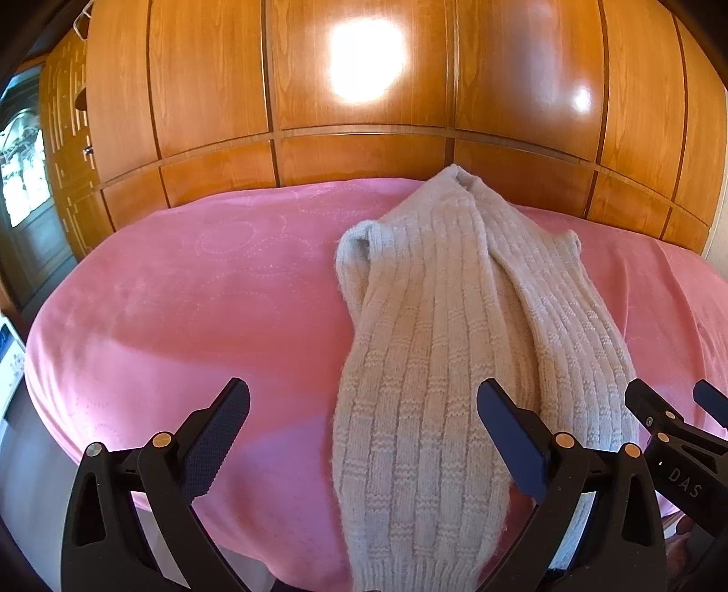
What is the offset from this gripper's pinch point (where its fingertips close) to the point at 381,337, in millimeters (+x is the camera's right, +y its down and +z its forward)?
(14, -9, 65)

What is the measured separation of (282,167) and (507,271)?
0.550 metres

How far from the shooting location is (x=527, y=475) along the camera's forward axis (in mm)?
61

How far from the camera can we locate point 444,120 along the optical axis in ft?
1.541

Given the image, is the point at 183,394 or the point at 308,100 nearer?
the point at 183,394

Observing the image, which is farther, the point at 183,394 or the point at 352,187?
the point at 352,187

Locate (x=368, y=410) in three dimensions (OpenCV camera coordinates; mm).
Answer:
(4, 65, 156)

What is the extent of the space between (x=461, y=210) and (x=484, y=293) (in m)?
0.178

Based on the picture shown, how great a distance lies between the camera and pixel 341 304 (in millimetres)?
263

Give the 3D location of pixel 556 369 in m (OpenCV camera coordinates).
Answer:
(0.128, 0.045, 0.148)

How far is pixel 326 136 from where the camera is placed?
528 millimetres

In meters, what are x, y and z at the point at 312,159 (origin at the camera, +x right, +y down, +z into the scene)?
(-0.110, -0.317, 0.566)

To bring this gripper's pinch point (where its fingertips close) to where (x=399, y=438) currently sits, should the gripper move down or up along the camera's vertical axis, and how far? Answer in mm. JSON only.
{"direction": "down", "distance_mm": 42}

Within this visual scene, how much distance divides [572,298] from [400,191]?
370 millimetres

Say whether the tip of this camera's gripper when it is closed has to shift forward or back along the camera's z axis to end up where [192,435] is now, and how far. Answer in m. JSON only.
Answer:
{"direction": "back", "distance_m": 0.064}

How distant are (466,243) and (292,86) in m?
0.511

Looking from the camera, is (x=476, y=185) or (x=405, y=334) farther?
(x=476, y=185)

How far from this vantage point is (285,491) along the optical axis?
0.435 ft

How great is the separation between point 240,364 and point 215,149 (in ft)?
1.986

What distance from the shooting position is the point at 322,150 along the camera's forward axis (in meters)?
0.550

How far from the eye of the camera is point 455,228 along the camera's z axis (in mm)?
300

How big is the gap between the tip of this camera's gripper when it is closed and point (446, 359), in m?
0.069

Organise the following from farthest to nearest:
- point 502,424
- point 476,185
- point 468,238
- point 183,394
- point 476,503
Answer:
1. point 476,185
2. point 468,238
3. point 183,394
4. point 476,503
5. point 502,424

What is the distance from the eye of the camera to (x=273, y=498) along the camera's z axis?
0.419 ft

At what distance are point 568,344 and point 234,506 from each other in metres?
0.255

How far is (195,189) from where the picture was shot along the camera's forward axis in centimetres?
61.4

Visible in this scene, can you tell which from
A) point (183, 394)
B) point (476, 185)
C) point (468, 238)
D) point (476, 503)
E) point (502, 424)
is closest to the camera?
point (502, 424)
